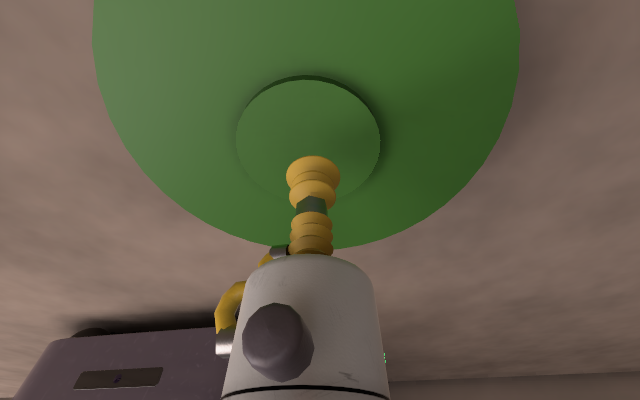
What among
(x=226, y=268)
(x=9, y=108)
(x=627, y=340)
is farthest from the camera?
(x=627, y=340)

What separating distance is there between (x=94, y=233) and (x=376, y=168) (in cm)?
33.6

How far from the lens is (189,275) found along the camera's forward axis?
38.0 cm

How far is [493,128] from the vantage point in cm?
15.1

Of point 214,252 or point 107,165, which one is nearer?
point 107,165

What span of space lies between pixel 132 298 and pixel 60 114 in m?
0.331

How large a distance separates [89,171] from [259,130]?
0.689ft

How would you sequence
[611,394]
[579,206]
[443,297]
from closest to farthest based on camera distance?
1. [579,206]
2. [443,297]
3. [611,394]

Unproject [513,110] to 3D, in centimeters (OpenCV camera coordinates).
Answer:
(14.7, -6.8, 20.5)

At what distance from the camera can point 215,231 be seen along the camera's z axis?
12.21 inches

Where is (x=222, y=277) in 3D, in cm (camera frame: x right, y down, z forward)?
(-13.9, 11.0, 38.4)

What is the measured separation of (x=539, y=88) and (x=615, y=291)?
0.425 m

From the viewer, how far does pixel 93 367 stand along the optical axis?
41.3 centimetres

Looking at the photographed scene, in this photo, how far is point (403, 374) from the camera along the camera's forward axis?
0.764 m

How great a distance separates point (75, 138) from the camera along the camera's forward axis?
8.81 inches

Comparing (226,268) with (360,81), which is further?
(226,268)

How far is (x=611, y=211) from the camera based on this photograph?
0.285 meters

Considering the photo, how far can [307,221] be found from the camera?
0.098m

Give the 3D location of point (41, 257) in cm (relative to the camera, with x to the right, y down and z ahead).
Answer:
(-36.1, 7.4, 34.9)

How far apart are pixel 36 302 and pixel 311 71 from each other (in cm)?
60.4

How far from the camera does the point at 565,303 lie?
44.0 centimetres

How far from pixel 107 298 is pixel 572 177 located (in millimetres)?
630

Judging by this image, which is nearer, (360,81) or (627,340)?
(360,81)
